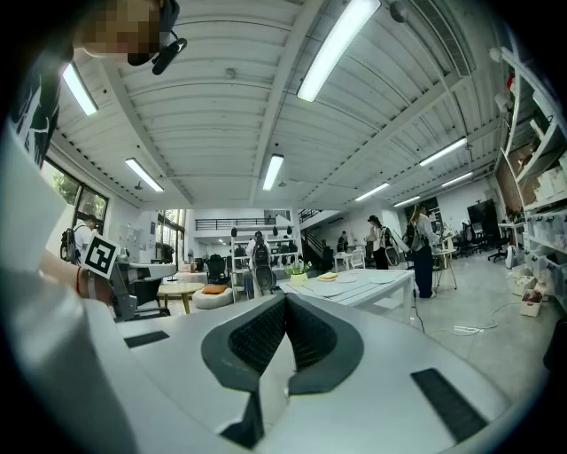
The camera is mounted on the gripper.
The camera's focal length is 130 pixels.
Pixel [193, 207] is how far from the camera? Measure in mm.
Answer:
3880 mm or so.
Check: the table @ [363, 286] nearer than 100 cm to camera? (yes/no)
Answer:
Yes.
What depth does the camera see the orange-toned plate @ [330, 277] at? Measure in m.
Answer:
The depth is 0.912 m.
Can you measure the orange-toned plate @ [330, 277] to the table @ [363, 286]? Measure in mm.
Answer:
Roughly 292 mm in a straight line.
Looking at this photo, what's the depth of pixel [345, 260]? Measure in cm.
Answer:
Close to 370.9 cm.
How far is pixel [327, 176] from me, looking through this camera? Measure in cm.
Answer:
Looks like 337.4 cm.
